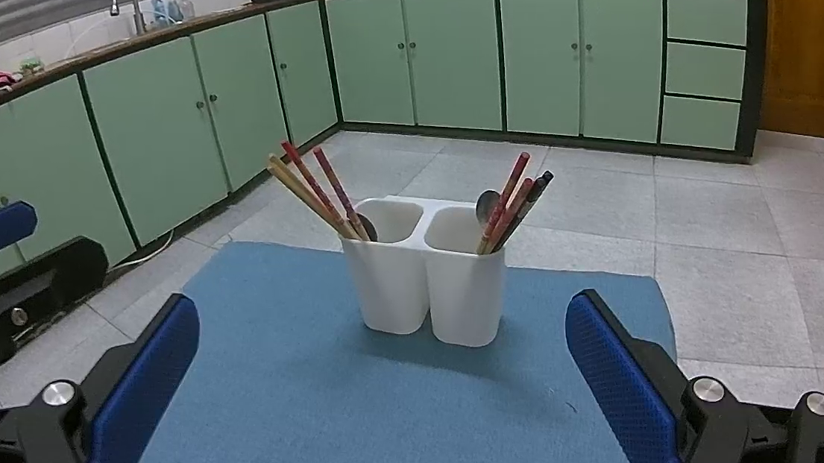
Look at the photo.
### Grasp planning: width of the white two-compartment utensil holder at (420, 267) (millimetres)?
141 millimetres.

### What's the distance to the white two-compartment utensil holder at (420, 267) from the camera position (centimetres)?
39.0 centimetres.

